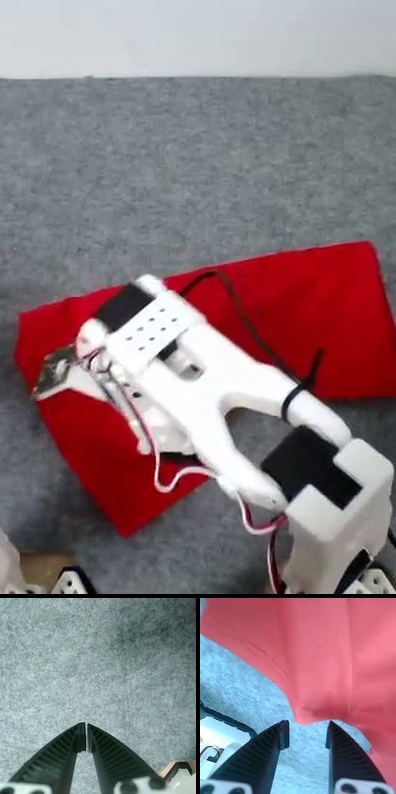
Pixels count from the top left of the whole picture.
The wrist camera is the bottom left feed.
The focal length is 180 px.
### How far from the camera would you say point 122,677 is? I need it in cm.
20.5 cm

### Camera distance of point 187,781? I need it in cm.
20.9 cm

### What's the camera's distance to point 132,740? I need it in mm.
225 mm

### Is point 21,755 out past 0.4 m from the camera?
no

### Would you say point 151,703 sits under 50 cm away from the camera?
yes

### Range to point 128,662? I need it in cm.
20.0 cm

